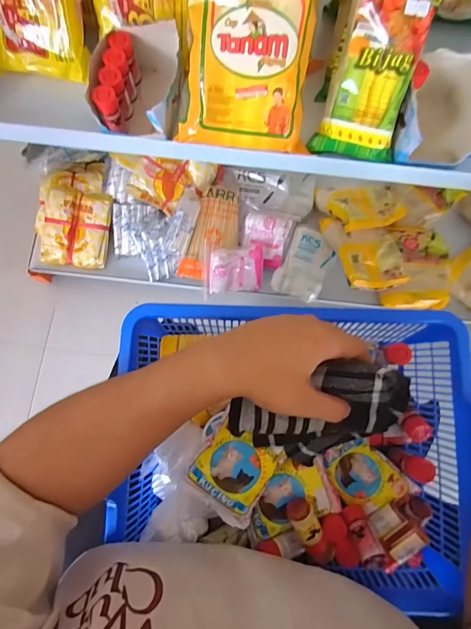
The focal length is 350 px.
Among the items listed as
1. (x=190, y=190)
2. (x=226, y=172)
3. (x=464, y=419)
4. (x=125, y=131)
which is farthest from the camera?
(x=226, y=172)

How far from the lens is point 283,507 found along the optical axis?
0.345 m

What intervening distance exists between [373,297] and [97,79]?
66.5 cm

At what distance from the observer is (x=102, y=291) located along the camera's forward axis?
3.048 feet

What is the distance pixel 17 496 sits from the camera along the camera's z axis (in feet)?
0.812

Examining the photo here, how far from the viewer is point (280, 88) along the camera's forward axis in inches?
13.57

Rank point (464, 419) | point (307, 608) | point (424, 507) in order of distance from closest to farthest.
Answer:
point (307, 608)
point (464, 419)
point (424, 507)

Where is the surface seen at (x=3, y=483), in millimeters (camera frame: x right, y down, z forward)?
(-166, 120, 251)

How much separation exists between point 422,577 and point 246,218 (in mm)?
669

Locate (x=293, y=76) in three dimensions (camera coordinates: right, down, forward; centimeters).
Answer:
(5.7, -23.1, 34.2)

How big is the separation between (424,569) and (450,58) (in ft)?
1.771

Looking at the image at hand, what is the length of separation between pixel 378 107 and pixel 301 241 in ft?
1.410

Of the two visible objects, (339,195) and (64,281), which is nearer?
(339,195)

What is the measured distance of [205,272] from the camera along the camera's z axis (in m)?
0.767

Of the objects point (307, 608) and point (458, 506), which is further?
point (458, 506)

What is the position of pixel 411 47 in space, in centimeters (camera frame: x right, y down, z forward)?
(17.2, -26.1, 34.4)

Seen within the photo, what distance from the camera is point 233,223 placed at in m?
0.785

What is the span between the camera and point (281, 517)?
1.131 ft

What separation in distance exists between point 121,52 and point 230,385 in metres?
0.373

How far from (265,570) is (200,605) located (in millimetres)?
63

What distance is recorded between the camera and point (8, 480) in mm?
254

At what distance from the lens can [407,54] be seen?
1.134 ft

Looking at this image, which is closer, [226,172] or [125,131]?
[125,131]
